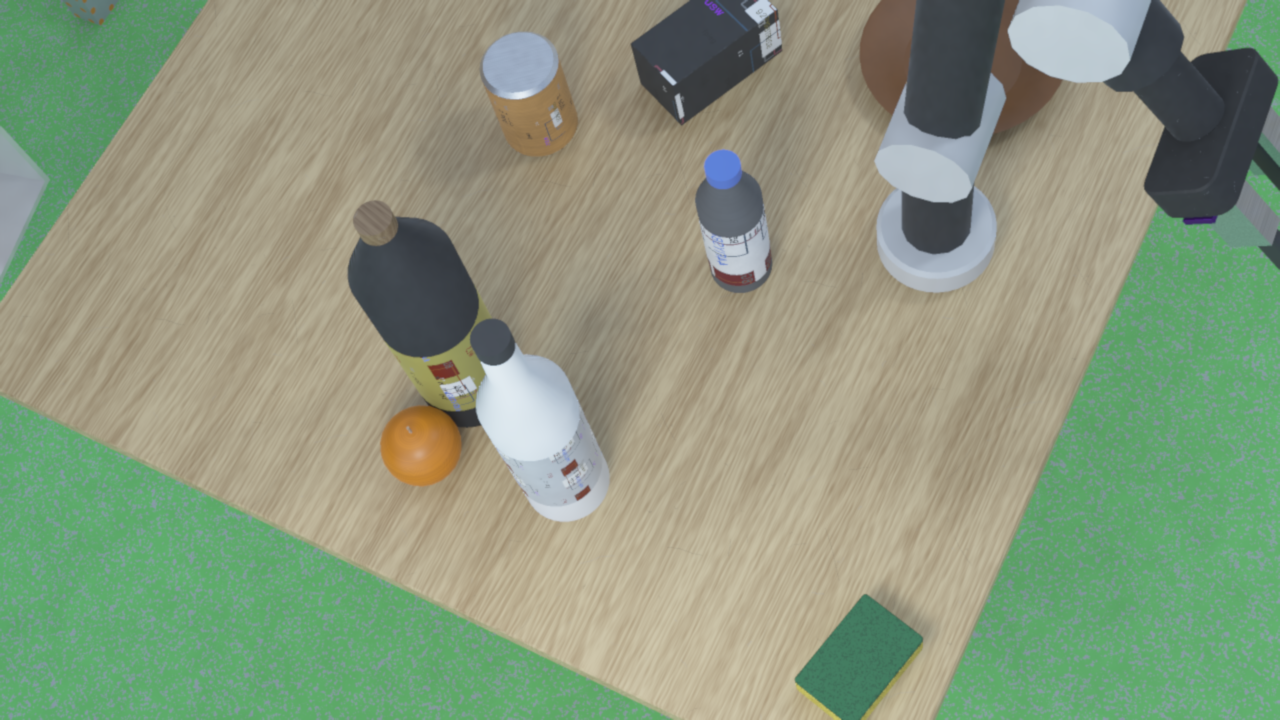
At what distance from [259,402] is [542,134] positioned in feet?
1.20

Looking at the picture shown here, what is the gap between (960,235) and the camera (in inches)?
56.00

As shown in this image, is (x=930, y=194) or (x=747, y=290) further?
(x=747, y=290)

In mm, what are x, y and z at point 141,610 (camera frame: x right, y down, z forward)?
(-681, 342, 2233)

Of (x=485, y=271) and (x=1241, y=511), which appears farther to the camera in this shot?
(x=1241, y=511)

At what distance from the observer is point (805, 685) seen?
1.31 meters

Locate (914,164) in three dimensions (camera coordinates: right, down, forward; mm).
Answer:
(216, -154, 1289)

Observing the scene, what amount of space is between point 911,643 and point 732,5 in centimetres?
62.1

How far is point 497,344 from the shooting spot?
1.17 m

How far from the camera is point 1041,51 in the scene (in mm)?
1082

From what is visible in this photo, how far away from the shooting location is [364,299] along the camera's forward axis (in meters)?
1.27

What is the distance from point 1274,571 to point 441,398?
1167 millimetres

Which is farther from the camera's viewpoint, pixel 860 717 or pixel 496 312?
pixel 496 312

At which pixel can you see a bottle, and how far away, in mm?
(538, 426), 1248 mm

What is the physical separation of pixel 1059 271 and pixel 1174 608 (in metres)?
0.76

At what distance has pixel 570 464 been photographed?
1323 mm

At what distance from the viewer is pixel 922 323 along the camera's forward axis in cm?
145.4

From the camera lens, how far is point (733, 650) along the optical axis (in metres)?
1.36
